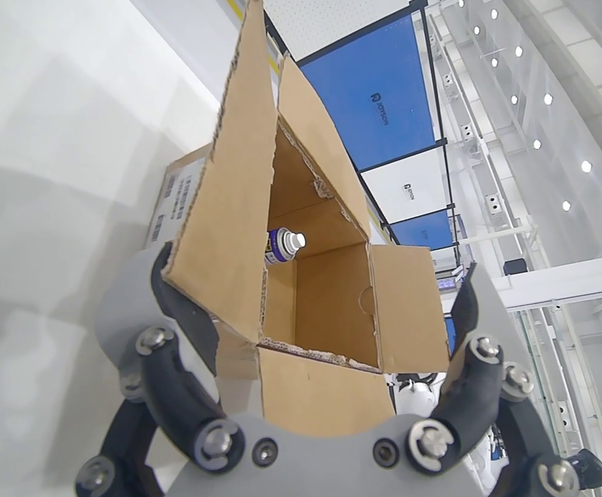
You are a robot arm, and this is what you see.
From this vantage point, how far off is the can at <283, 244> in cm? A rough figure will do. 38 cm
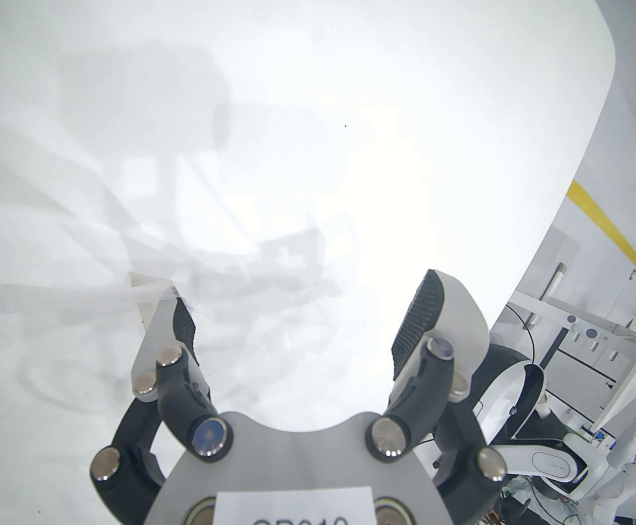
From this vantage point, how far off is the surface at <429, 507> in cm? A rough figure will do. 5 cm
